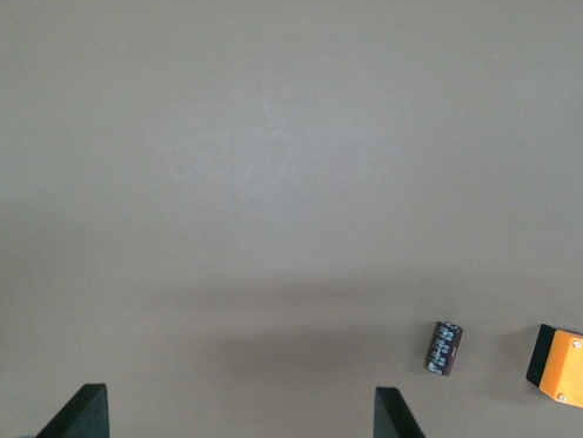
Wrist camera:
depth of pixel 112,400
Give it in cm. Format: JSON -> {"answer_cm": 58.6}
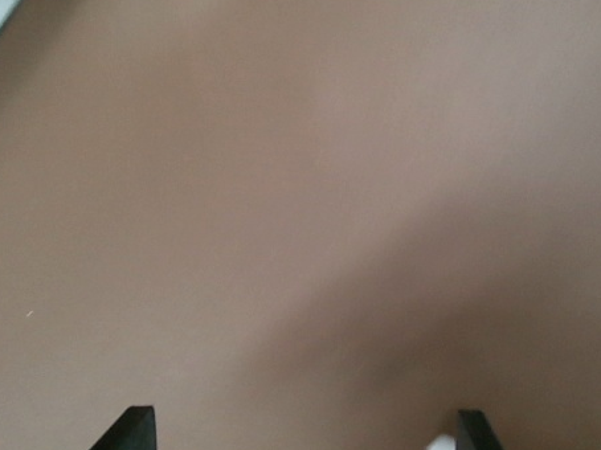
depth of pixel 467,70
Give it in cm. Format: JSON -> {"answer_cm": 34.5}
